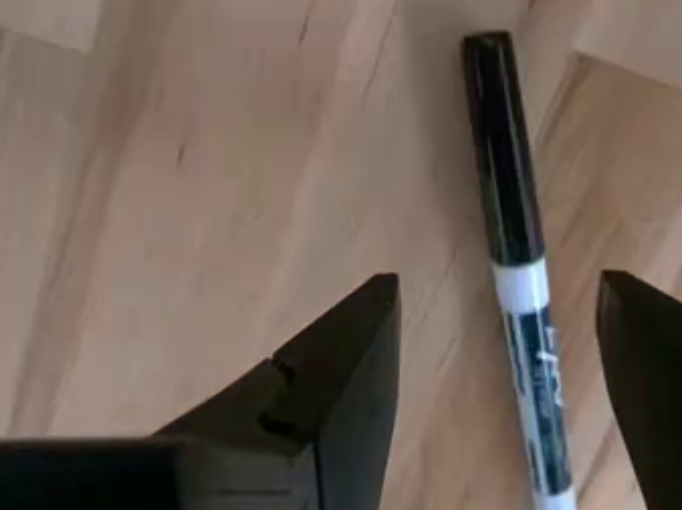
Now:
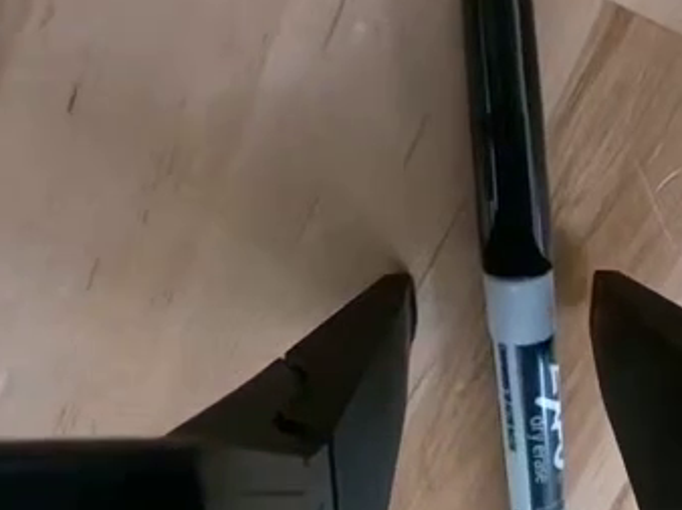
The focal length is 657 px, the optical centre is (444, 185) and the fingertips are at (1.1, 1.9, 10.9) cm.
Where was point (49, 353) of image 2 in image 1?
[170, 344]
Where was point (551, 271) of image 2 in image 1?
[543, 257]
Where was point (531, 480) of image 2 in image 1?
[538, 416]
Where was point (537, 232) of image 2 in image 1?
[530, 229]
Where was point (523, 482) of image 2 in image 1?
[532, 418]
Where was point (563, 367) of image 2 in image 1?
[558, 329]
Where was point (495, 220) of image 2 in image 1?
[498, 223]
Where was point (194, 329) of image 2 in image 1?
[274, 321]
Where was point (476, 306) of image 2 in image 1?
[488, 285]
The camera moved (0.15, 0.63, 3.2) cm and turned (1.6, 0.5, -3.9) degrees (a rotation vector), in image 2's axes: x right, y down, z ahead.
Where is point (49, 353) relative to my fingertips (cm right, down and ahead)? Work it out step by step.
Match in image 1: (170, 344)
Lens distortion: small
With the camera's turn undone = (170, 344) rotated by (-1.6, -0.5, 3.9) degrees = (150, 345)
Shift in x = 150 − 49 = 101 px
Pixels from centre = 150 − 444 = -294 px
Depth = (focal length × move right − pixels from centre × move ahead) ÷ shift = (657 × 0.15 − (-294) × 3.2) ÷ 101 = (98.55 − (-940.8)) ÷ 101 = 1039.35 ÷ 101 = 10.3 cm
Right of the camera = (x − centre x) × depth ÷ focal length = (49 − 444) × 10.3 ÷ 657 = -6.2 cm
Down from the camera = (y − centre y) × depth ÷ focal length = (353 − 185) × 10.3 ÷ 657 = 2.6 cm
From the fingertips = (right, down, depth) − fingertips = (-6.2, 2.6, 10.3) − (1.1, 1.9, 10.9) = (-7.3, 0.7, -0.6) cm
Is that point where the fingertips would close? no
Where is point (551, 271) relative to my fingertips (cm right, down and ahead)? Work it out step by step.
Match in image 1: (543, 257)
Lens distortion: small
With the camera's turn undone = (543, 257) rotated by (-1.6, -0.5, 3.9) degrees = (532, 282)
Shift in x = 532 − 551 = -19 px
Pixels from centre = 532 − 444 = 88 px
Depth = (focal length × move right − pixels from centre × move ahead) ÷ shift = (657 × 0.15 − 88 × 3.2) ÷ (-19) = (98.55 − 281.6) ÷ (-19) = -183.05 ÷ (-19) = 9.6 cm
Right of the camera = (x − centre x) × depth ÷ focal length = (551 − 444) × 9.6 ÷ 657 = 1.6 cm
Down from the camera = (y − centre y) × depth ÷ focal length = (271 − 185) × 9.6 ÷ 657 = 1.3 cm
From the fingertips = (right, down, depth) − fingertips = (1.6, 1.3, 9.6) − (1.1, 1.9, 10.9) = (0.5, -0.6, -1.3) cm
Is that point where the fingertips would close? yes
